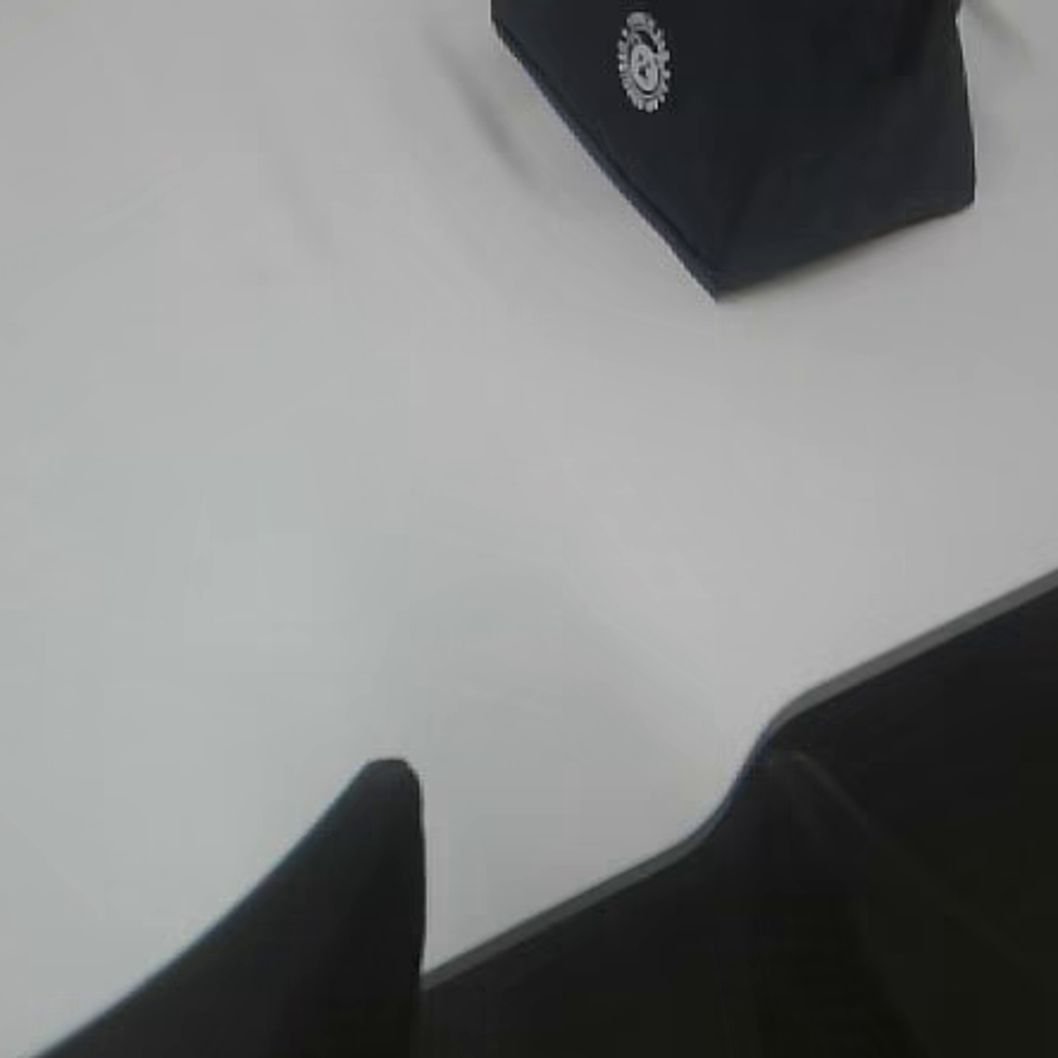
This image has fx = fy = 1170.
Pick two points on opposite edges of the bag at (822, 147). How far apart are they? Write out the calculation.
Physical size ≈ 15.3 cm
Edge pixels: (589, 147), (973, 147)
Size in the image = 973 − 589 = 384 px
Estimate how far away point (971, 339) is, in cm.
44.8
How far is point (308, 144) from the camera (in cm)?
52.9
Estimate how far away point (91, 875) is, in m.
0.357
